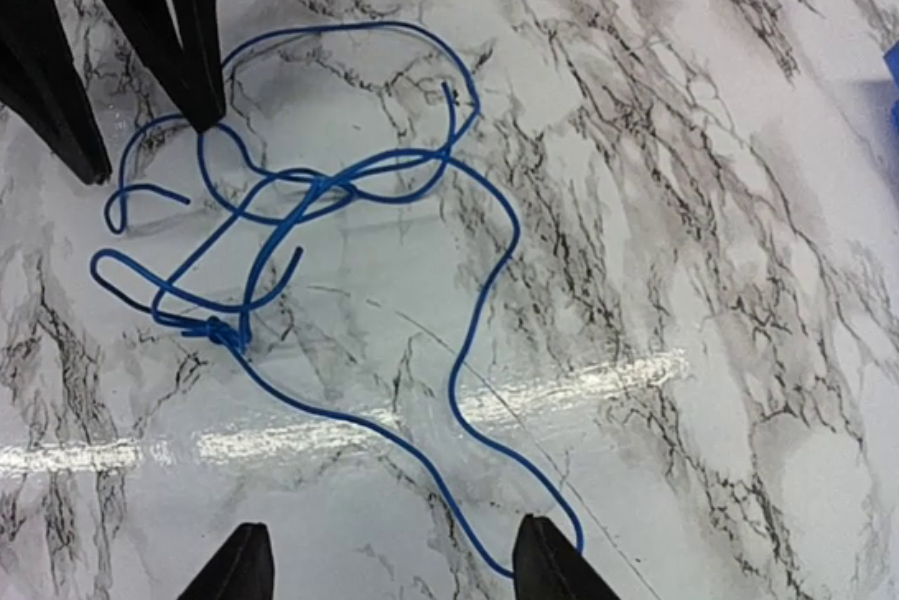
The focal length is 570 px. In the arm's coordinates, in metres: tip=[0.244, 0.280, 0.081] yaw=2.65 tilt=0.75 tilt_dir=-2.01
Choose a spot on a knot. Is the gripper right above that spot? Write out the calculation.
Knot: at (214, 328)
Where the gripper would land: (405, 503)
Gap right in the picture ≈ -0.062 m
Gap up in the picture ≈ 0.055 m
Picture right, in the arm's axes = (cos(yaw), sin(yaw)) = (cos(2.65), sin(2.65)) = (-0.882, 0.472)
Picture up, in the arm's axes = (-sin(yaw), cos(yaw)) = (-0.472, -0.882)
Move = gap right * picture right + gap up * picture up = -0.062 * (-0.882, 0.472) + 0.055 * (-0.472, -0.882) = (0.029, -0.078) m
Goal = tip + move = (0.244, 0.280) + (0.029, -0.078) = (0.273, 0.202) m
Distance to move = sqrt(0.029^2 + (-0.078)^2) = 0.083 m
Lined up (within 0.02 m)? 0.083 >= 0.02, so no
